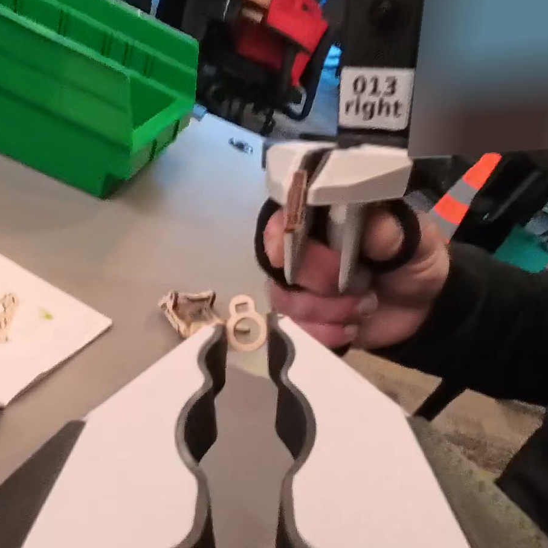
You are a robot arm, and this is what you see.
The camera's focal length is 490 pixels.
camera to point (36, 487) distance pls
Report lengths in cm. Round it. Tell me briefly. Looking through the camera, point (36, 487) is about 7cm away.
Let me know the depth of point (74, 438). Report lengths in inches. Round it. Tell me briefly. Point (74, 438) appears at a camera distance of 3in.
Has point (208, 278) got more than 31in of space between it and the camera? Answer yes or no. No
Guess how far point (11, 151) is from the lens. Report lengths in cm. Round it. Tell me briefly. Measured from the camera, point (11, 151) is 41cm away.
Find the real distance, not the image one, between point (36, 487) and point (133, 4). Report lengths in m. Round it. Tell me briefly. As the crow flies, point (36, 487) to point (133, 4) is 1.88m.
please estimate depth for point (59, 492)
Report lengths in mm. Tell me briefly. Point (59, 492) appears at a camera distance of 71mm.
